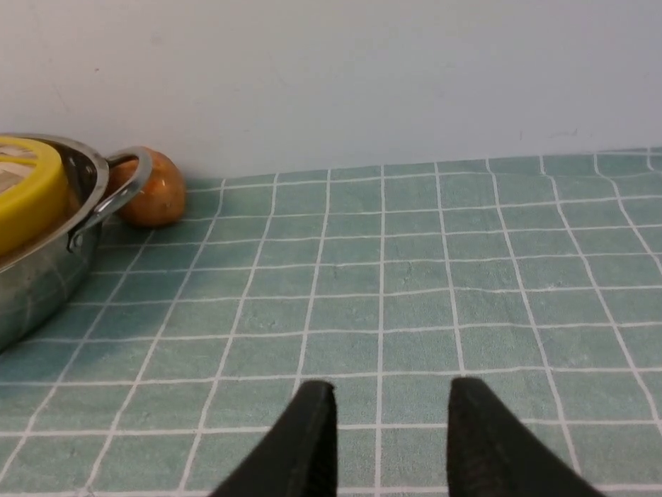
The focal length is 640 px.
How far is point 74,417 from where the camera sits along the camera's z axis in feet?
1.20

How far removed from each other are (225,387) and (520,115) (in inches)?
13.99

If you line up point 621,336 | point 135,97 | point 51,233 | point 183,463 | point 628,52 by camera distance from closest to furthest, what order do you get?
point 183,463 < point 621,336 < point 51,233 < point 628,52 < point 135,97

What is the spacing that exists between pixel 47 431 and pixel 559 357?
0.29 meters

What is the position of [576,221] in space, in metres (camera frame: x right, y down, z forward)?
(0.190, -0.021, 0.487)

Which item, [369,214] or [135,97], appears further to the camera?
[135,97]

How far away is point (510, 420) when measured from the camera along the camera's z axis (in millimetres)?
95

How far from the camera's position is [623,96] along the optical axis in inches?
21.48

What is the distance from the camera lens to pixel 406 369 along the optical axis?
0.37 meters

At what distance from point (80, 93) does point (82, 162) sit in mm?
121

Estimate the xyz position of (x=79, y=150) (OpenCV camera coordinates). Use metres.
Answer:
(-0.187, -0.073, 0.496)

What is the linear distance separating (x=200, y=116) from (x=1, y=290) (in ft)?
0.84

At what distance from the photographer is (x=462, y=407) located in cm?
10.1

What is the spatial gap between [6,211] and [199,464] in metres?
0.19

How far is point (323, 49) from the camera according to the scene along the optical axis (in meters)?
0.54

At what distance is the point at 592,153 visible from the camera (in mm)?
576

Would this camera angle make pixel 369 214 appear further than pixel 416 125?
No

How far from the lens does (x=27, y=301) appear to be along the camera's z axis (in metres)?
0.40

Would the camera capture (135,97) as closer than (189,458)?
No

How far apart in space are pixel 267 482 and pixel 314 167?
531 mm

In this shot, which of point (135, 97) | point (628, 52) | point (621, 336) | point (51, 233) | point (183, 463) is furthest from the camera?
point (135, 97)

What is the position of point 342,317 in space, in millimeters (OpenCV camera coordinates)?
(7, 45, 416)

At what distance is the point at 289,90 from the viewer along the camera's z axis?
0.56 meters
